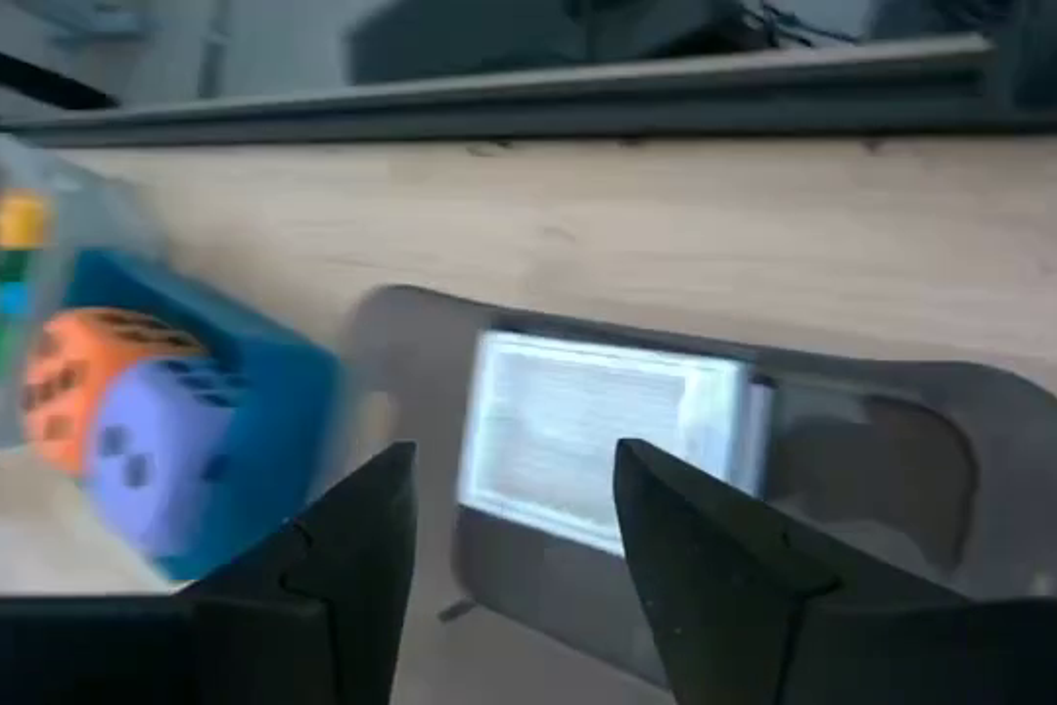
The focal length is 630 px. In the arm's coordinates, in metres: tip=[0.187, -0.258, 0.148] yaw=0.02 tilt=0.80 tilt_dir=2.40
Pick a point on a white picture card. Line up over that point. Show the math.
White picture card: pixel (596, 423)
Spot straight below the gripper: (723, 459)
Error right in the picture ≈ -0.029 m
Error up in the picture ≈ 0.012 m
Picture right, in the arm's axes = (cos(yaw), sin(yaw)) = (cos(0.02), sin(0.02)) = (1.000, 0.020)
Picture up, in the arm's axes = (-sin(yaw), cos(yaw)) = (-0.020, 1.000)
Move = error right × picture right + error up × picture up = -0.029 × (1.000, 0.020) + 0.012 × (-0.020, 1.000) = (-0.029, 0.011) m
Goal = tip + move = (0.187, -0.258) + (-0.029, 0.011) = (0.158, -0.247) m
Distance to move = √((-0.029)² + 0.011²) = 0.031 m
Lined up already (within 0.02 m)? 0.031 ≥ 0.02, so no
